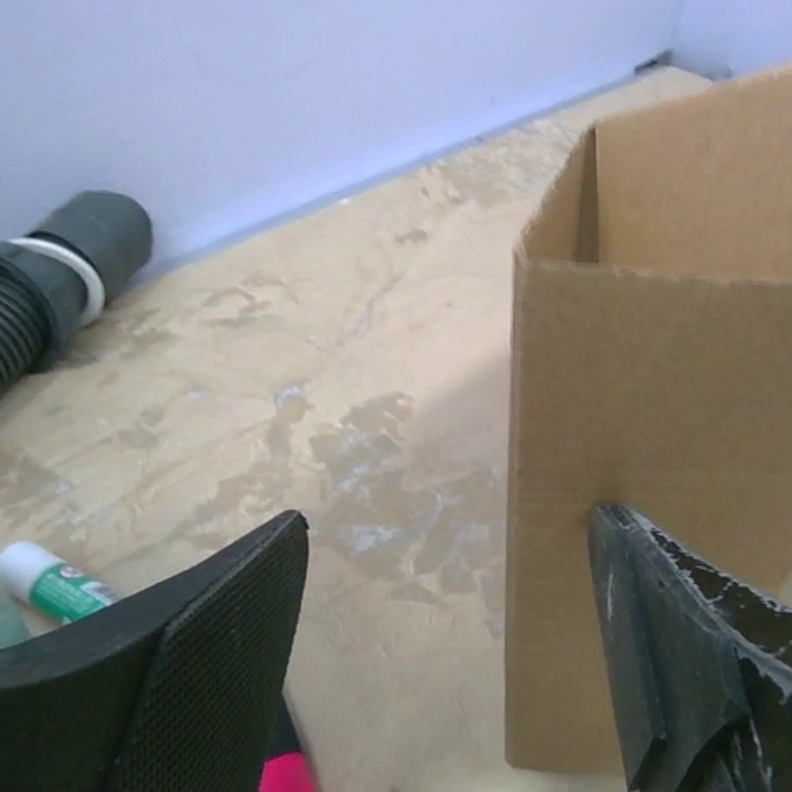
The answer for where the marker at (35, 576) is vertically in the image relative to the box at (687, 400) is down.
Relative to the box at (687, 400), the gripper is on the left.
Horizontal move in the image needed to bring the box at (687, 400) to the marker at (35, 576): left.
